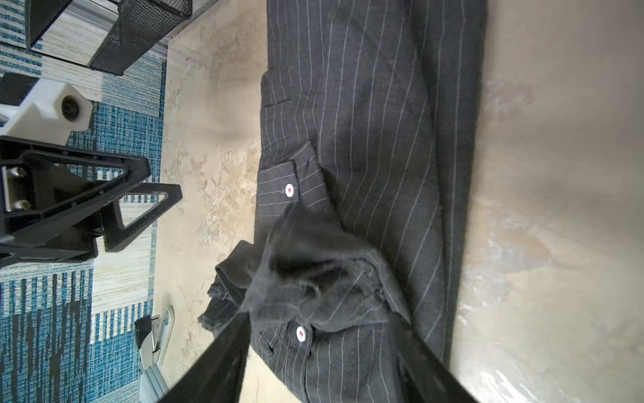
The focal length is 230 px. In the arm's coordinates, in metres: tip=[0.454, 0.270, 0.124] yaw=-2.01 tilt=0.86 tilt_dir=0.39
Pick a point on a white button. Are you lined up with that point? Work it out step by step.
White button: at (300, 332)
Going straight down, the gripper lands at: (375, 293)
Gap right in the image ≈ -0.077 m
Gap up in the image ≈ -0.050 m
Image right, in the arm's axes = (cos(yaw), sin(yaw)) = (cos(-2.01), sin(-2.01)) = (-0.425, -0.905)
Image up, in the arm's axes = (-sin(yaw), cos(yaw)) = (0.905, -0.425)
Move = gap right × image right + gap up × image up = -0.077 × (-0.425, -0.905) + (-0.050) × (0.905, -0.425) = (-0.013, 0.091) m
Goal = tip + move = (0.454, 0.270) + (-0.013, 0.091) = (0.441, 0.361) m
Length of the move = √((-0.013)² + 0.091²) = 0.092 m
Lined up (within 0.02 m)? 0.092 ≥ 0.02, so no
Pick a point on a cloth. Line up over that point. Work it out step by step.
Cloth: at (370, 80)
Going straight down, the gripper lands at: (375, 293)
Gap right in the image ≈ -0.003 m
Gap up in the image ≈ 0.128 m
Image right, in the arm's axes = (cos(yaw), sin(yaw)) = (cos(-2.01), sin(-2.01)) = (-0.425, -0.905)
Image up, in the arm's axes = (-sin(yaw), cos(yaw)) = (0.905, -0.425)
Move = gap right × image right + gap up × image up = -0.003 × (-0.425, -0.905) + 0.128 × (0.905, -0.425) = (0.117, -0.052) m
Goal = tip + move = (0.454, 0.270) + (0.117, -0.052) = (0.571, 0.218) m
Length of the move = √(0.117² + (-0.052)²) = 0.128 m
Lined up to begin with (within 0.02 m)? 0.128 ≥ 0.02, so no
